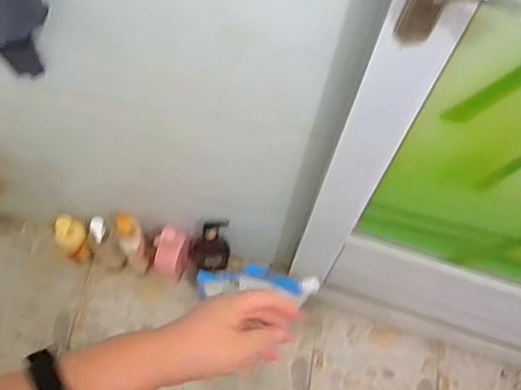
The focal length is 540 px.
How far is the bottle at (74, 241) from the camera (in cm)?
135.3
